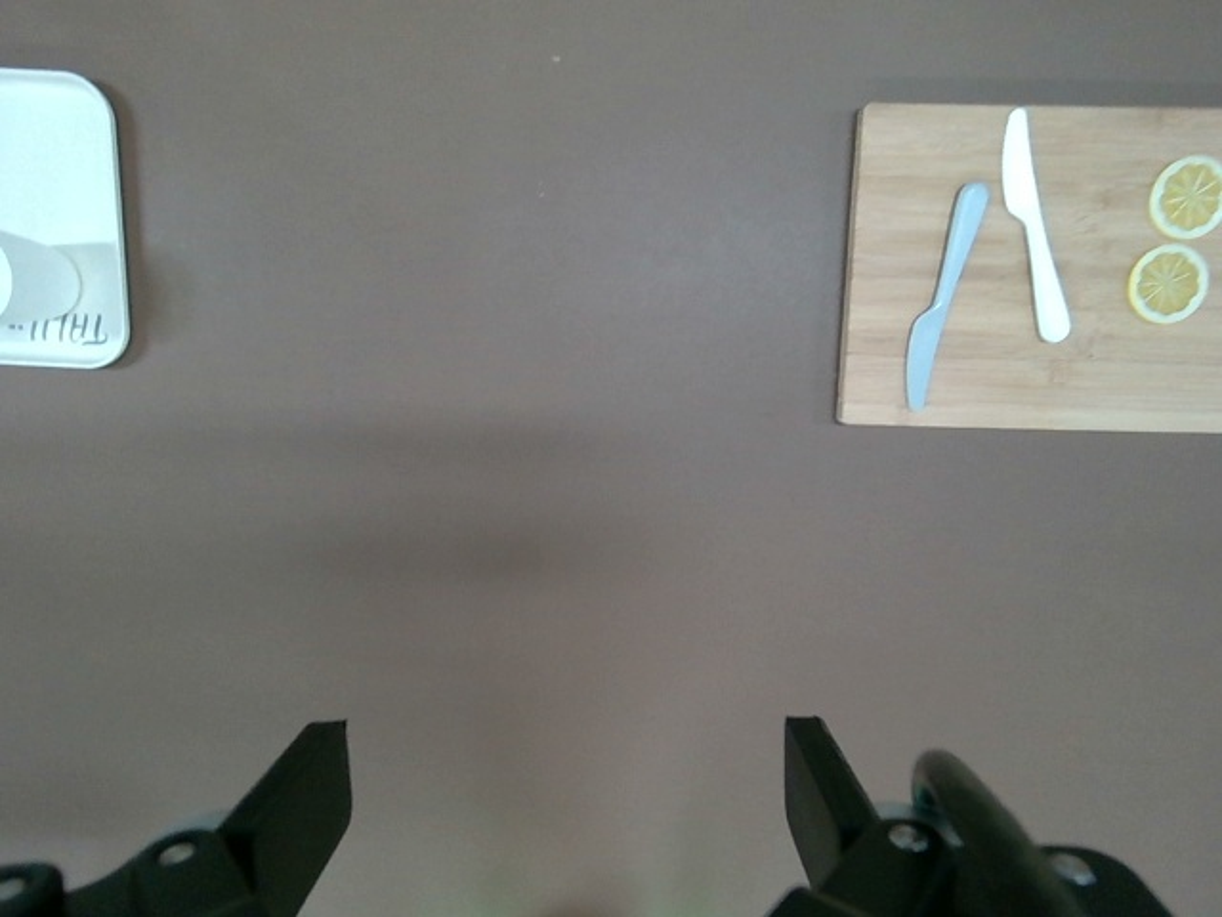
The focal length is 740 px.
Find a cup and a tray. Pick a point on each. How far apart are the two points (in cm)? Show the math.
Cup: pixel (29, 279), depth ≈ 53.5 cm
Tray: pixel (58, 153), depth ≈ 56.6 cm
Gap in the image plane ≈ 10.5 cm
Depth gap = 56.6 - 53.5 = 3.1 cm
Distance = sqrt(gap in the image plane^2 + depth gap^2) = sqrt(10.5^2 + 3.1^2) = 10.9 cm
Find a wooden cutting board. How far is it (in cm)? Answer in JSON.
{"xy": [1068, 383], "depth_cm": 57.7}
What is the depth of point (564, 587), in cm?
62.5
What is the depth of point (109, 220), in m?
0.57
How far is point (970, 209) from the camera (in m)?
0.56
